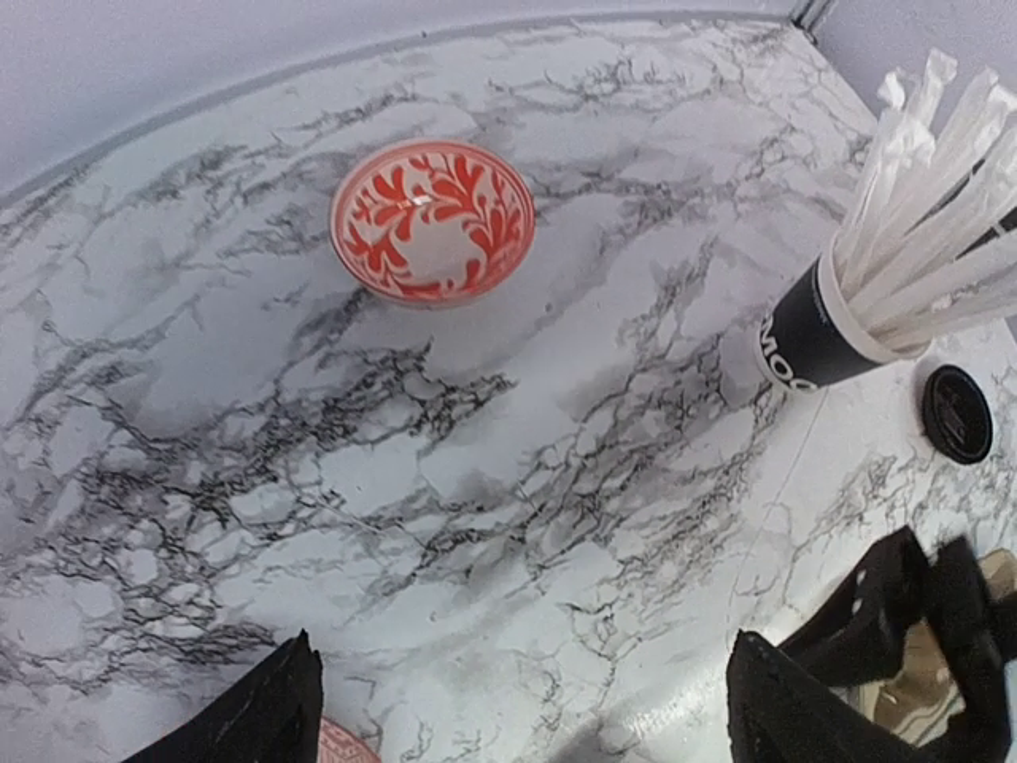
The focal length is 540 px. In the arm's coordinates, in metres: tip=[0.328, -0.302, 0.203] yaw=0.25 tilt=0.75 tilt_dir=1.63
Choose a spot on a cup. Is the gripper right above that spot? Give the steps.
Cup: at (811, 345)
Where the gripper would land: (464, 596)
Offset right in the picture ≈ 0.201 m
Offset up in the picture ≈ 0.133 m
Picture right, in the arm's axes = (cos(yaw), sin(yaw)) = (cos(0.25), sin(0.25)) = (0.969, 0.247)
Picture up, in the arm's axes = (-sin(yaw), cos(yaw)) = (-0.247, 0.969)
Move = offset right * picture right + offset up * picture up = 0.201 * (0.969, 0.247) + 0.133 * (-0.247, 0.969) = (0.162, 0.179) m
Target = tip + move = (0.328, -0.302) + (0.162, 0.179) = (0.490, -0.123) m
Length of the move = sqrt(0.162^2 + 0.179^2) = 0.241 m
Lined up (within 0.02 m)? 0.241 >= 0.02, so no
